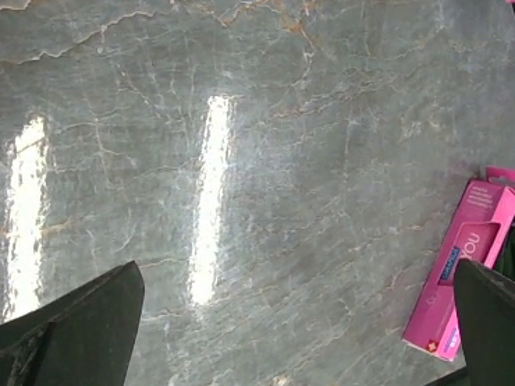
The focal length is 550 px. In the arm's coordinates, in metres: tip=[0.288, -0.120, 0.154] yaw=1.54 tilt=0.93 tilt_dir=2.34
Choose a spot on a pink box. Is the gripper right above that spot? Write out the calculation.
Pink box: pixel (487, 205)
Spot straight below the gripper: (83, 187)
Error right in the image ≈ 0.343 m
Error up in the image ≈ -0.068 m
Image right, in the arm's axes = (cos(yaw), sin(yaw)) = (cos(1.54), sin(1.54)) = (0.031, 1.000)
Image up, in the arm's axes = (-sin(yaw), cos(yaw)) = (-1.000, 0.031)
Move = error right * image right + error up * image up = 0.343 * (0.031, 1.000) + (-0.068) * (-1.000, 0.031) = (0.079, 0.341) m
New position = tip + move = (0.288, -0.120) + (0.079, 0.341) = (0.367, 0.221) m
Length of the move = sqrt(0.079^2 + 0.341^2) = 0.350 m
Lined up (within 0.02 m)? 0.350 >= 0.02, so no
